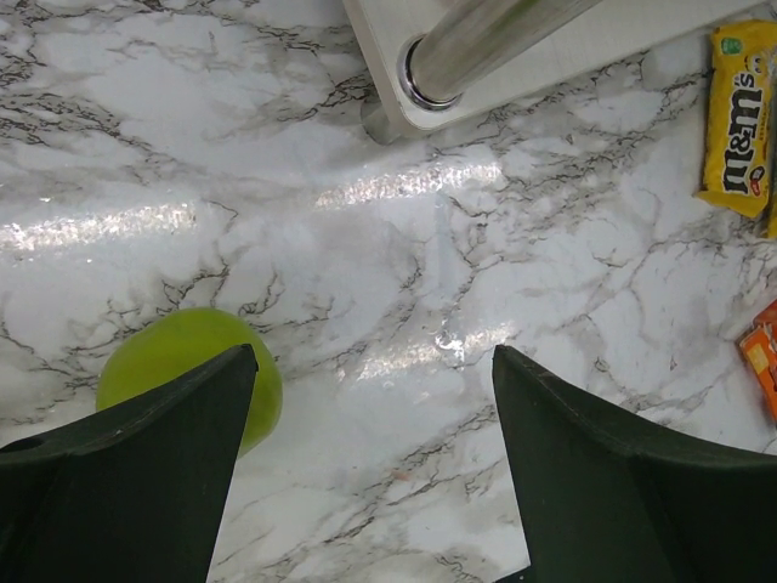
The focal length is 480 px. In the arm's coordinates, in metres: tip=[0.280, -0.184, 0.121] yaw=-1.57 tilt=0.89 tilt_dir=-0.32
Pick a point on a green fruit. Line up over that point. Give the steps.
Green fruit: pixel (187, 337)
Going straight down, the gripper lands at: (305, 325)
Gap right in the image ≈ -0.056 m
Gap up in the image ≈ 0.002 m
Image right, in the arm's axes = (cos(yaw), sin(yaw)) = (cos(-1.57), sin(-1.57)) = (0.001, -1.000)
Image up, in the arm's axes = (-sin(yaw), cos(yaw)) = (1.000, 0.001)
Move = gap right × image right + gap up × image up = -0.056 × (0.001, -1.000) + 0.002 × (1.000, 0.001) = (0.002, 0.056) m
Goal = tip + move = (0.280, -0.184) + (0.002, 0.056) = (0.282, -0.128) m
Length of the move = √(0.002² + 0.056²) = 0.056 m
Lined up already (within 0.02 m)? 0.056 ≥ 0.02, so no
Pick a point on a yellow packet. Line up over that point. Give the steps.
Yellow packet: pixel (737, 167)
Going straight down, the gripper lands at: (305, 325)
Gap right in the image ≈ 0.302 m
Gap up in the image ≈ 0.102 m
Image right, in the arm's axes = (cos(yaw), sin(yaw)) = (cos(-1.57), sin(-1.57)) = (0.001, -1.000)
Image up, in the arm's axes = (-sin(yaw), cos(yaw)) = (1.000, 0.001)
Move = gap right × image right + gap up × image up = 0.302 × (0.001, -1.000) + 0.102 × (1.000, 0.001) = (0.102, -0.302) m
Goal = tip + move = (0.280, -0.184) + (0.102, -0.302) = (0.382, -0.486) m
Length of the move = √(0.102² + (-0.302)²) = 0.319 m
Lined up already (within 0.02 m)? 0.319 ≥ 0.02, so no
